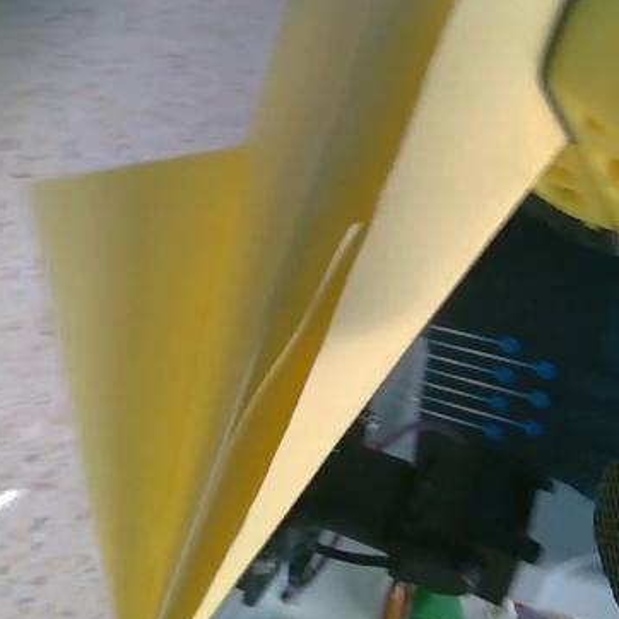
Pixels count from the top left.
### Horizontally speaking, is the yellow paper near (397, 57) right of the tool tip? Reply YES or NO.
YES

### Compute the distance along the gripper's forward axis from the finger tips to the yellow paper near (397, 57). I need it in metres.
The yellow paper near (397, 57): 0.03 m.

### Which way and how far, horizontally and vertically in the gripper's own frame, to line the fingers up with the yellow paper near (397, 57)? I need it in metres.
Shift 0.02 m to the right and 0.05 m up.

